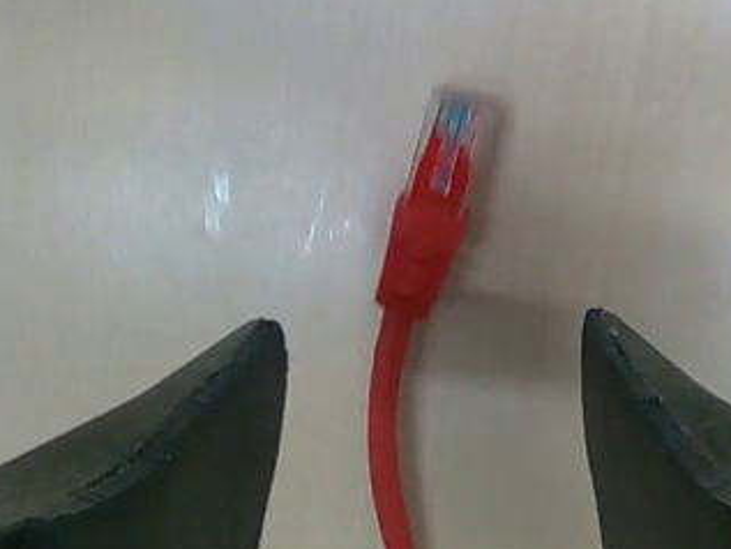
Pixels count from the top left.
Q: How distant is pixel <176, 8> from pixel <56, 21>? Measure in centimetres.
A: Approximately 2.7 cm
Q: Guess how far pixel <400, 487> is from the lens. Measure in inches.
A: Approximately 7.9 in
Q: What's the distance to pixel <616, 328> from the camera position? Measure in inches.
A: Approximately 5.3 in
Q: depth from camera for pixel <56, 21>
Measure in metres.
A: Approximately 0.191 m
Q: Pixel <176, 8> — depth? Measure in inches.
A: Approximately 7.2 in
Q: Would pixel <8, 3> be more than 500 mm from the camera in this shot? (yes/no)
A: No
